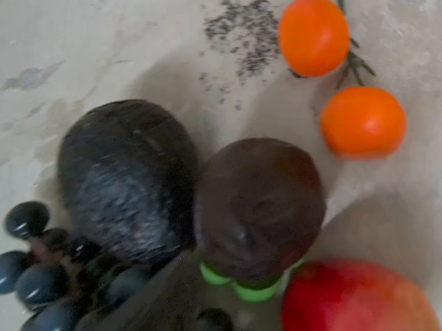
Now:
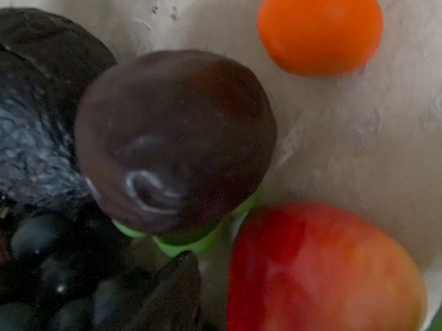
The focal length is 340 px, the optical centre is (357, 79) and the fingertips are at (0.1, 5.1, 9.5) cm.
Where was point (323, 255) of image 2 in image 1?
[370, 294]
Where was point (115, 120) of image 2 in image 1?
[233, 191]
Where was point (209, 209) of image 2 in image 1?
[285, 260]
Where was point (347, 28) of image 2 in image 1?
[382, 130]
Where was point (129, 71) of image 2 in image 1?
[236, 154]
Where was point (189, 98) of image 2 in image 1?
[282, 176]
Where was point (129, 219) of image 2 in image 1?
[233, 264]
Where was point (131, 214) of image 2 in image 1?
[236, 261]
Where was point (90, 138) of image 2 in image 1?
[213, 203]
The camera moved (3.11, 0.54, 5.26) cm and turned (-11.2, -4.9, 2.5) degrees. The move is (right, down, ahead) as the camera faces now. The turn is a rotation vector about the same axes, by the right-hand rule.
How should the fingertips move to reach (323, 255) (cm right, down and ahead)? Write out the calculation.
Same point in image 1: (370, 294)
Lens distortion: small
Corrected for the turn = (370, 294) rotated by (11.2, 4.9, -2.5) degrees = (404, 210)
Disparity in x = 404 - 323 = 81 px
Pixels from centre = 404 - 357 = 47 px
Depth = (focal length * move right - pixels from centre * move ahead) / disparity = (340 * 3.11 - 47 * 5.26) / 81 = (1057.4 - 247.22) / 81 = 810.18 / 81 = 10.0 cm
Right of the camera ~ -1.0 cm
Down from the camera ~ 4.9 cm
From the fingertips = (right, down, depth) - fingertips = (-1.0, 4.9, 10.0) - (0.1, 5.1, 9.5) = (-1.1, -0.2, 0.5) cm
Between the fingers? maybe
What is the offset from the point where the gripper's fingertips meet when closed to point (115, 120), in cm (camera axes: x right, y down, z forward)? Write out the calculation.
Same point in image 1: (233, 191)
Lens distortion: small
Corrected for the turn = (233, 191) rotated by (11.2, 4.9, -2.5) degrees = (273, 123)
Disparity in x = 273 - 115 = 158 px
Pixels from centre = 273 - 357 = -84 px
Depth = (focal length * move right - pixels from centre * move ahead) / disparity = (340 * 3.11 - (-84) * 5.26) / 158 = (1057.4 - (-441.84)) / 158 = 1499.24 / 158 = 9.5 cm
Right of the camera = (x - centre x) * depth / focal length = (115 - 357) * 9.5 / 340 = -6.8 cm
Down from the camera = (y - centre y) * depth / focal length = (120 - 79) * 9.5 / 340 = 1.1 cm
From the fingertips = (right, down, depth) - fingertips = (-6.8, 1.1, 9.5) - (0.1, 5.1, 9.5) = (-6.9, -4.0, 0.0) cm
Between the fingers? no
